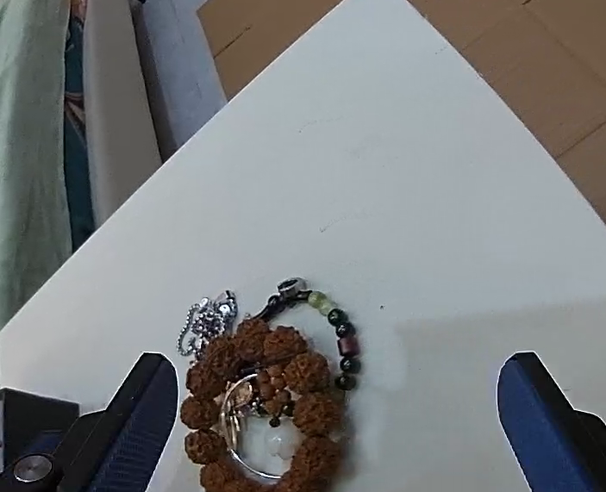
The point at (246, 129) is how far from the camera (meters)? 0.310 meters from the camera.
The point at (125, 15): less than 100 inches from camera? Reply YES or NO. YES
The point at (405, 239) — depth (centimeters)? The camera is 22.5 centimeters from the point at (405, 239).
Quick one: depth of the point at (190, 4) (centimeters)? Around 131.7 centimeters.
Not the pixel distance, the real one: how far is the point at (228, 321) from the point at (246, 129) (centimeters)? They're about 11.5 centimeters apart.
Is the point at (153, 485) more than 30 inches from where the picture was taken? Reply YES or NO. NO
